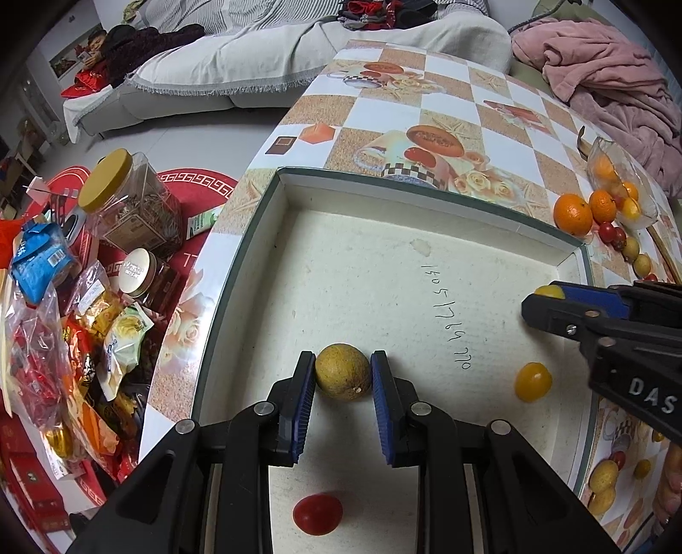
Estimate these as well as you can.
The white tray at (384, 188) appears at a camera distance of 14 cm.
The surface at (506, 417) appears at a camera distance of 12 cm.
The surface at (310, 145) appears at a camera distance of 19 cm.
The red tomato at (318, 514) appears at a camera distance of 9 cm.
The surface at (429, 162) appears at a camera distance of 19 cm.
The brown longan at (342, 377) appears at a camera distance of 10 cm.
